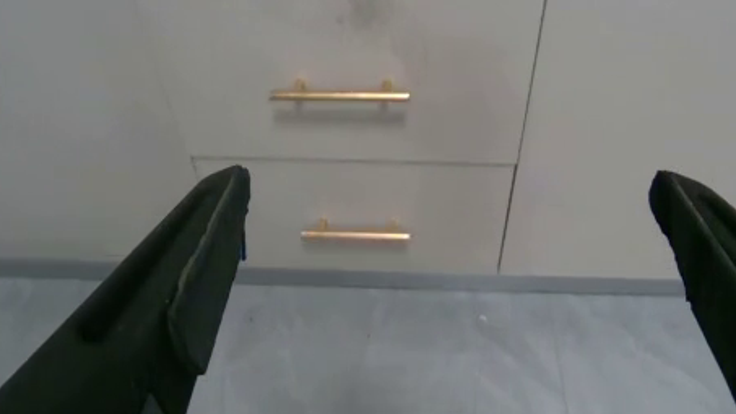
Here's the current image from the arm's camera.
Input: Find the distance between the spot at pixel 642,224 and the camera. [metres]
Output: 0.738 m
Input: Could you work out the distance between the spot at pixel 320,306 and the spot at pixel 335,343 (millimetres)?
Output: 74 mm
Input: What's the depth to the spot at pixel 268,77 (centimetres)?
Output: 61.4 cm
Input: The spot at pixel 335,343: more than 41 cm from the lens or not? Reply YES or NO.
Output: YES
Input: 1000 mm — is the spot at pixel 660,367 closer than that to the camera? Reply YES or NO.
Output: YES
